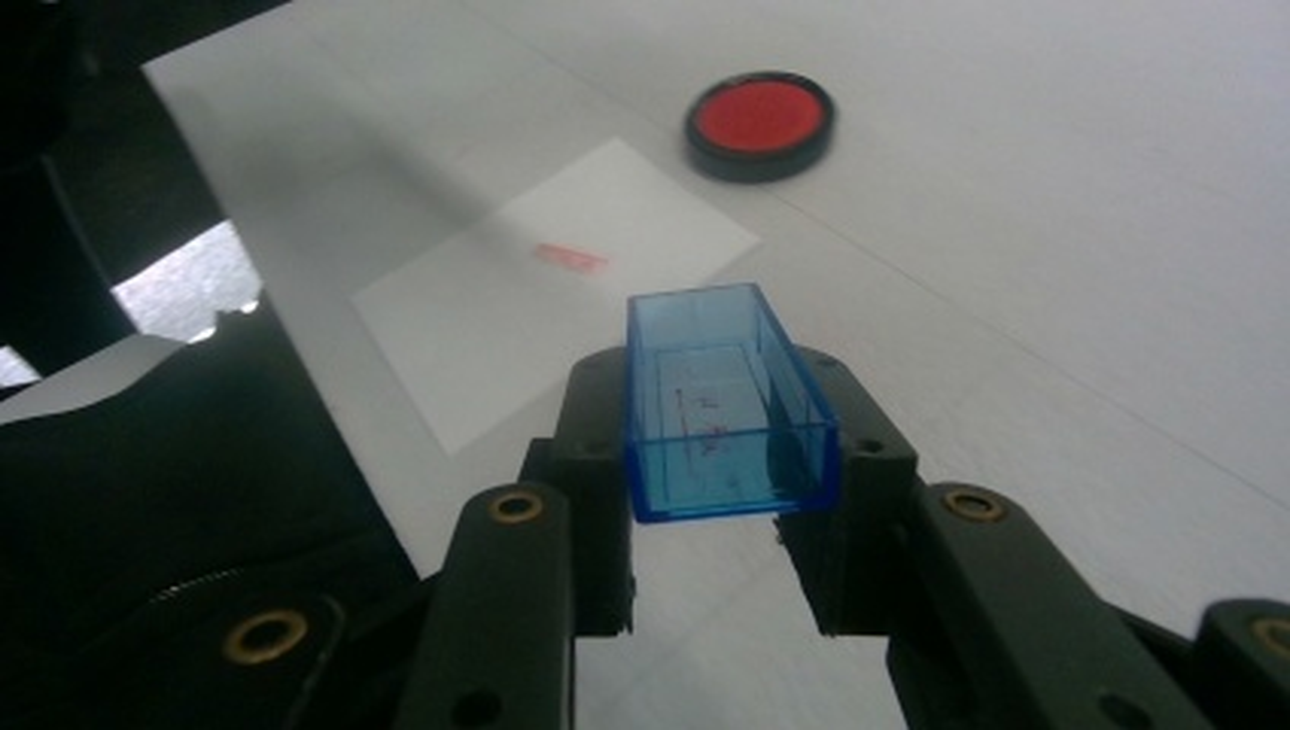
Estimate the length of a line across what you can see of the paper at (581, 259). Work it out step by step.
True size ≈ 14.5 cm
Edges: (398, 378), (684, 193)
Size in pixels = √((684 - 398)² + (378 - 193)²) = 341 px
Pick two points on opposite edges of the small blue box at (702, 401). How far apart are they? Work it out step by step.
True size ≈ 2.5 cm
Edges: (629, 408), (820, 392)
Size in pixels = √((820 - 629)² + (408 - 392)²) = 192 px
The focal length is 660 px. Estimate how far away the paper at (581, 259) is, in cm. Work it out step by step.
Distance = focal length × true size / size in pixels = 660 × 14.5 / 341 = 28.1 cm
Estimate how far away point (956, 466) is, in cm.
20.0
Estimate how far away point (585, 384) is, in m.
0.10
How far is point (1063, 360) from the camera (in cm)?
21.5
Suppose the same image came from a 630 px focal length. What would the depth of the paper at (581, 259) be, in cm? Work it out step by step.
Distance = focal length × true size / size in pixels = 630 × 14.5 / 341 = 26.8 cm
